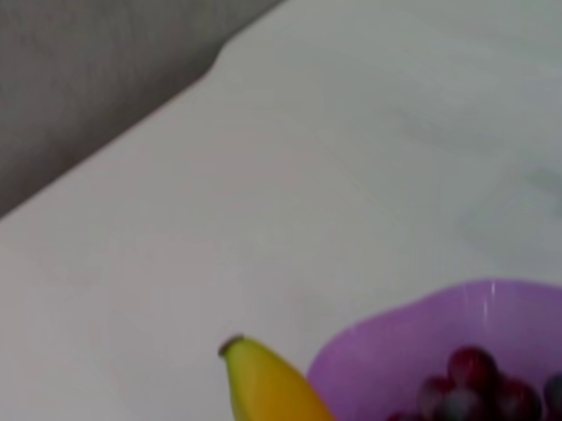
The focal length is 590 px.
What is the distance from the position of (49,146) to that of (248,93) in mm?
171

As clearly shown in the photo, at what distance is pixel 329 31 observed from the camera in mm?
538

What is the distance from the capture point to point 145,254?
1.374ft

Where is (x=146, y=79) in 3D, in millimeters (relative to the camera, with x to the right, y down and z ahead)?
(-117, -114, 509)

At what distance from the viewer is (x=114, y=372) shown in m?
0.364

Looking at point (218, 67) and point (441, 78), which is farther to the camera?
point (218, 67)

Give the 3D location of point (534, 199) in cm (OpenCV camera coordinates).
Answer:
(16.1, -0.7, 38.0)

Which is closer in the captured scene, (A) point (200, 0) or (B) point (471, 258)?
(B) point (471, 258)

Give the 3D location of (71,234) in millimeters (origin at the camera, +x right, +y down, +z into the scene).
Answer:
(-158, 18, 444)

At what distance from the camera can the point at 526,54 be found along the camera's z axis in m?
0.465

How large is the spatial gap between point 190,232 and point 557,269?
0.782 feet

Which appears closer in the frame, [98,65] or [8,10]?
[8,10]

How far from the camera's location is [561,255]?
1.153 ft

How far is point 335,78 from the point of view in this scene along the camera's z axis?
0.496m

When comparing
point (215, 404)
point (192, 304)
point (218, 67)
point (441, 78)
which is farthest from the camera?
point (218, 67)

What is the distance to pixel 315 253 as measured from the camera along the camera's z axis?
388mm

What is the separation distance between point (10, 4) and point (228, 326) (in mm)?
271

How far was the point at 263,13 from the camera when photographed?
1.845 ft

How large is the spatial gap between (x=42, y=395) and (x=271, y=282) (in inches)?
6.28

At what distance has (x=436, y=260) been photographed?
0.367 meters

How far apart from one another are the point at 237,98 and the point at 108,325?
0.730 feet

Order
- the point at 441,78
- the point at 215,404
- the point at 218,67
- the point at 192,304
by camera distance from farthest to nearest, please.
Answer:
the point at 218,67 > the point at 441,78 > the point at 192,304 > the point at 215,404

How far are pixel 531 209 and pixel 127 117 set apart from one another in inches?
13.18
